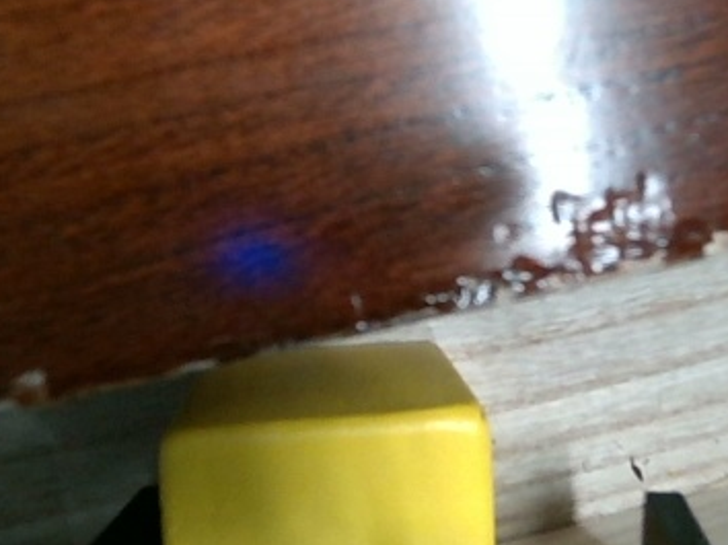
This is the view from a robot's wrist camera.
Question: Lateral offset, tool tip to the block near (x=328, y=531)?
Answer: left by 1.0 centimetres

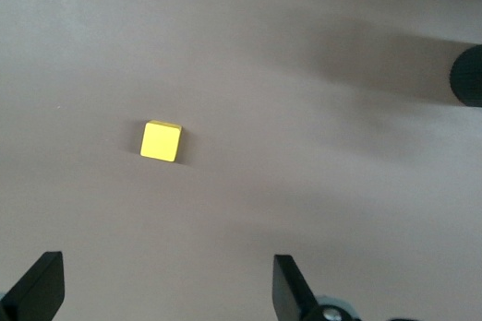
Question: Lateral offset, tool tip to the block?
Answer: left by 3.5 centimetres

